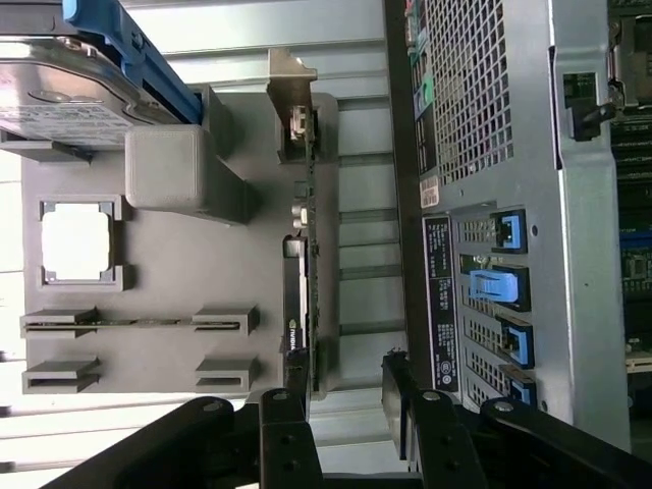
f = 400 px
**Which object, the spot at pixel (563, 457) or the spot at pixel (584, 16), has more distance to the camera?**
spot at pixel (584, 16)

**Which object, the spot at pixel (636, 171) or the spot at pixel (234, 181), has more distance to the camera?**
spot at pixel (636, 171)

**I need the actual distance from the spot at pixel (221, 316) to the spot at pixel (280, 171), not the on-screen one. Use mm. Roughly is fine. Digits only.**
105

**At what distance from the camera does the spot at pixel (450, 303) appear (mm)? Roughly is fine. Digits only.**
269

